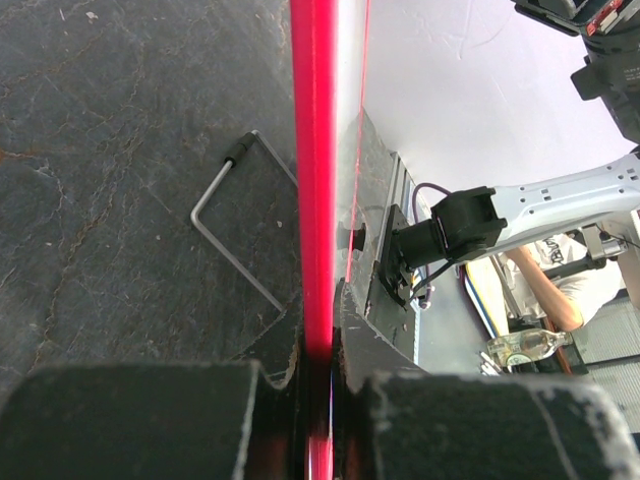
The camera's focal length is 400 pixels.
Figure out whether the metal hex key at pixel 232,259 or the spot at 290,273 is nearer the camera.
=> metal hex key at pixel 232,259
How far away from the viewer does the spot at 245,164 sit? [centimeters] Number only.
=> 35.4
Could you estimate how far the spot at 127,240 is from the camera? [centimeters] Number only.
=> 22.8
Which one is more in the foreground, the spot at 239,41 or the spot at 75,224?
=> spot at 75,224
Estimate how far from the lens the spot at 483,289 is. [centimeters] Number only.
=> 101.1
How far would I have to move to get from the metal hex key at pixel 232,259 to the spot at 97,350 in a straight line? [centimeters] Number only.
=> 11.7
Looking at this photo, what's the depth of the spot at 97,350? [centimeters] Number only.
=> 19.3
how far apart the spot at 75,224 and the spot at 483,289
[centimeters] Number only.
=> 98.1
